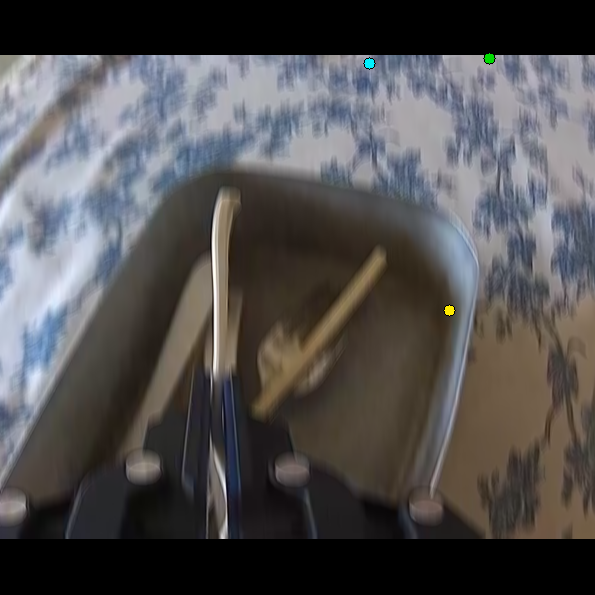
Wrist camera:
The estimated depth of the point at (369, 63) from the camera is 29.1 centimetres.
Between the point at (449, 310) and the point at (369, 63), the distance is 21.6 centimetres.
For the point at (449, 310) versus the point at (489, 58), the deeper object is the point at (489, 58).
